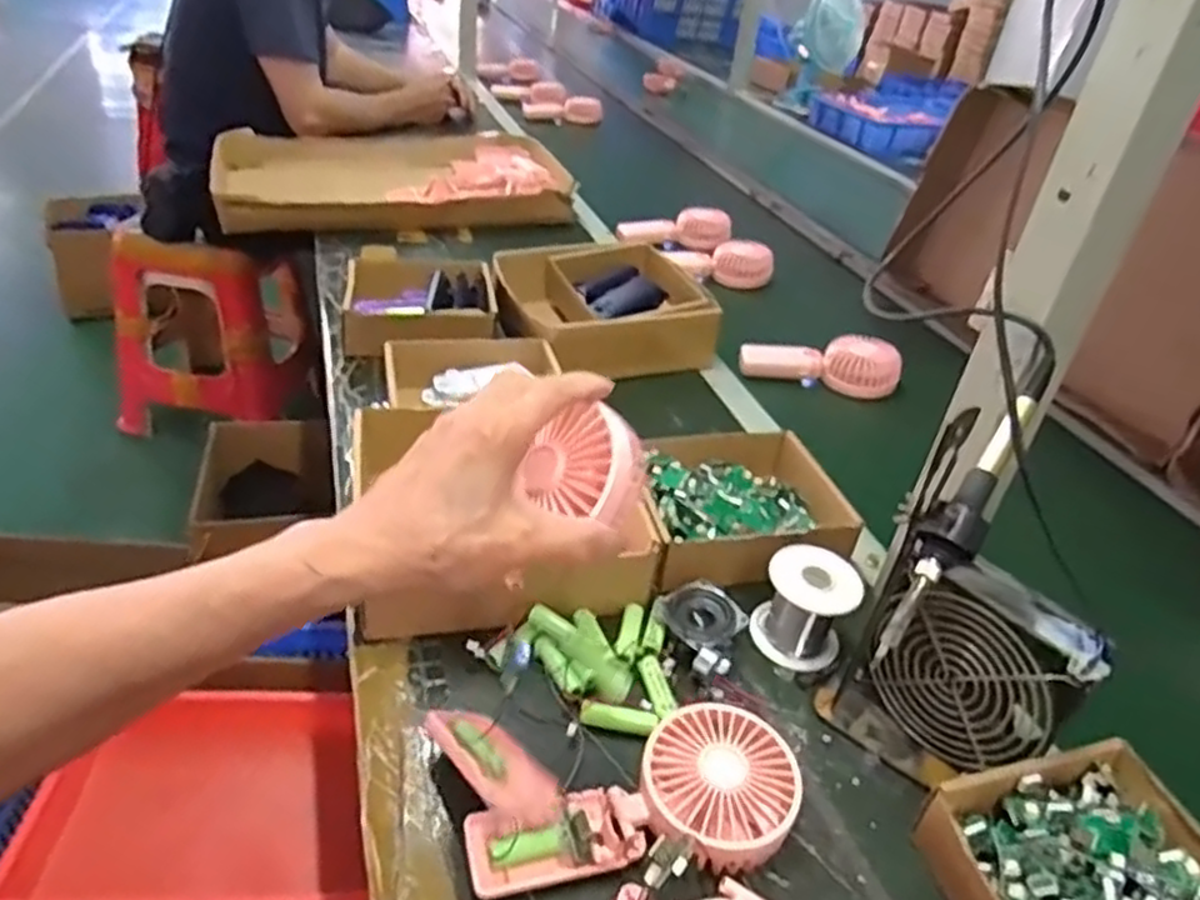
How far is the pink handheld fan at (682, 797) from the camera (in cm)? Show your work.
Edge pixels: (463, 824), (804, 790)
Real size parallel to the image plane ~ 19.4 cm
Size in pixels = sqrt((804 - 463)**2 + (824 - 790)**2) = 343 px
Focal length ~ 820 px
Depth = focal length * real size / size in pixels = 820 * 19.4 / 343 = 46.4 cm
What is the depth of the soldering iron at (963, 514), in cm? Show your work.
Edge pixels: (1046, 360), (871, 666)
Real size parallel to the image plane ~ 19.8 cm
Size in pixels = sqrt((1046 - 871)**2 + (666 - 360)**2) = 353 px
Depth = focal length * real size / size in pixels = 820 * 19.8 / 353 = 46.0 cm
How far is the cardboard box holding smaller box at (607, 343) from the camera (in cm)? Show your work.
Edge pixels: (503, 323), (719, 305)
Real size parallel to the image plane ~ 25.4 cm
Size in pixels = sqrt((719 - 503)**2 + (323 - 305)**2) = 217 px
Depth = focal length * real size / size in pixels = 820 * 25.4 / 217 = 96.0 cm
